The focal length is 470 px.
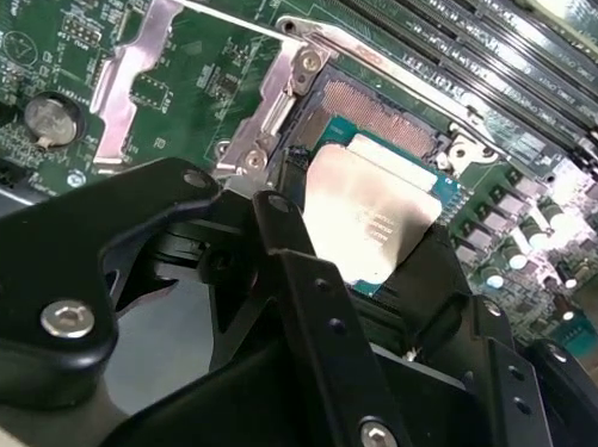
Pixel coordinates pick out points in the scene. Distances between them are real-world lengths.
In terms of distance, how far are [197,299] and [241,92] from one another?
9.7cm

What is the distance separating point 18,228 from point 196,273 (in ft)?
0.14

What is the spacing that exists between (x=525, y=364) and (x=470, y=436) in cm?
2.6

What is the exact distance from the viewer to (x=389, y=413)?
6.7 cm

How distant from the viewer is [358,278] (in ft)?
0.55

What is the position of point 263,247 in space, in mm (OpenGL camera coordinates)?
(-7, -5, -99)

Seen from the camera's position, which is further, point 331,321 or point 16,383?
point 331,321

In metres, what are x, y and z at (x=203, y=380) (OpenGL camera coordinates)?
(-0.014, -0.023, -0.069)

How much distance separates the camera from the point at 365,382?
0.07m

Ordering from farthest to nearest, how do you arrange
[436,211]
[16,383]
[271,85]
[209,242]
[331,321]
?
[271,85] > [436,211] > [209,242] > [331,321] > [16,383]

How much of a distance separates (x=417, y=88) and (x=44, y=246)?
0.15 meters

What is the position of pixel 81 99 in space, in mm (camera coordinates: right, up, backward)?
(-87, 50, -195)

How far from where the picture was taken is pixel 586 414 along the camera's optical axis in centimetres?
9.7

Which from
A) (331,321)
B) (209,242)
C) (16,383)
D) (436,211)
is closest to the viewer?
(16,383)

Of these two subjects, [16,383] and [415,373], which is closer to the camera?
[16,383]

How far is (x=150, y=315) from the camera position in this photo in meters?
0.20

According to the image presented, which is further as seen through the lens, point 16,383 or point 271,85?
point 271,85

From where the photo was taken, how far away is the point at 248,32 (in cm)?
17.7

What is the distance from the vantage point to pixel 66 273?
0.233ft

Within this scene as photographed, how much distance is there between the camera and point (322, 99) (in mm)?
183

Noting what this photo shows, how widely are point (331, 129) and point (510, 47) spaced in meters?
0.08

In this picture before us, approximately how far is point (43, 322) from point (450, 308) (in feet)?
0.32

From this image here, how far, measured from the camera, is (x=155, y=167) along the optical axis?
106 mm
